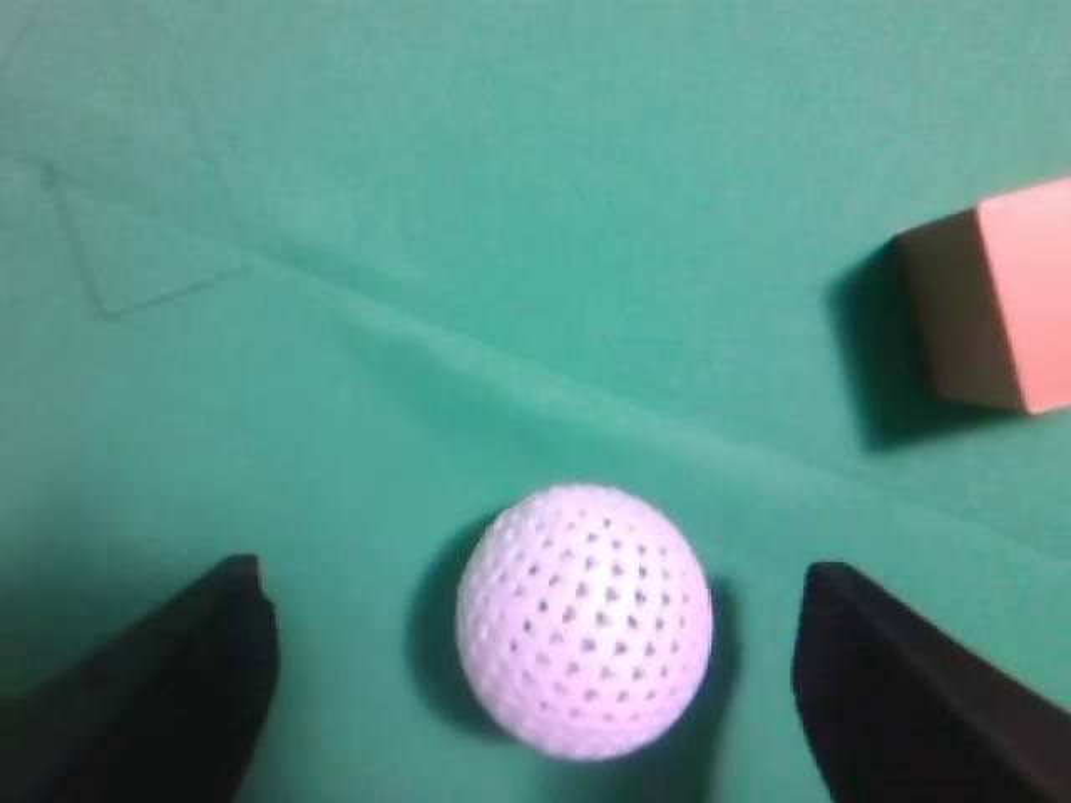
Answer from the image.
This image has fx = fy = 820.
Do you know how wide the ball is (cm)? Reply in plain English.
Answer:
The span of the ball from edge to edge is 4.2 cm.
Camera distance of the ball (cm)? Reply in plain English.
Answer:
The z-distance from the camera to the ball is 12.2 cm.
